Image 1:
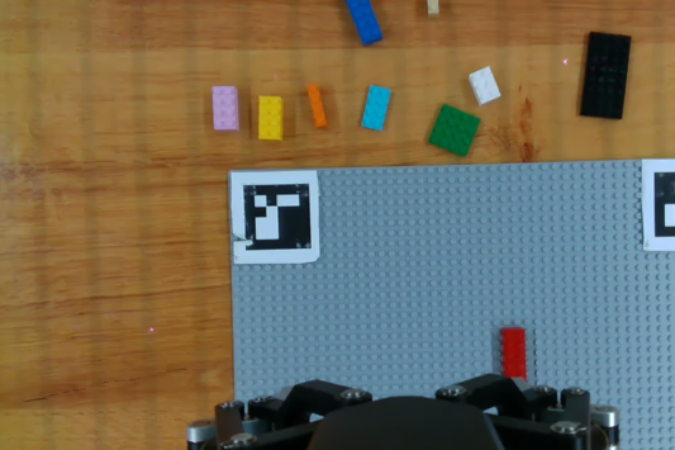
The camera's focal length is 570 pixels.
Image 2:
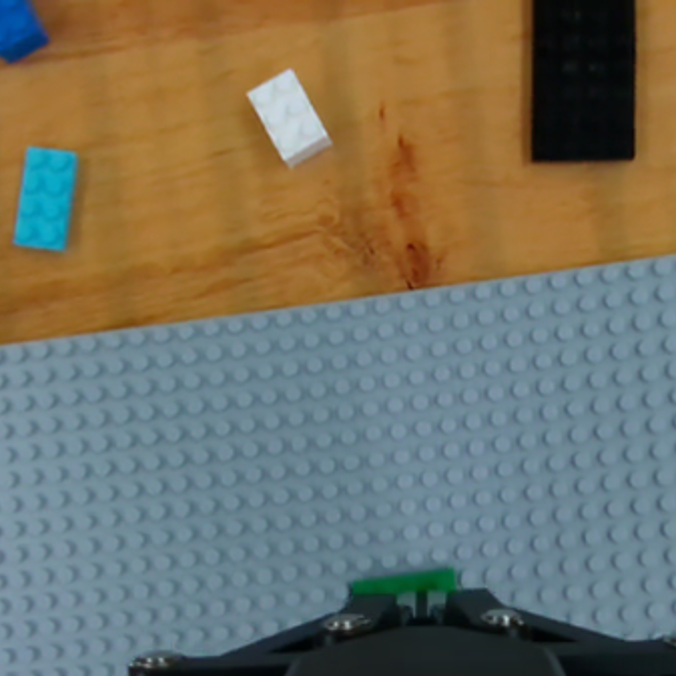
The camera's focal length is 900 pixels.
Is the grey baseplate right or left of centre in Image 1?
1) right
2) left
1
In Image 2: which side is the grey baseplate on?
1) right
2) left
2
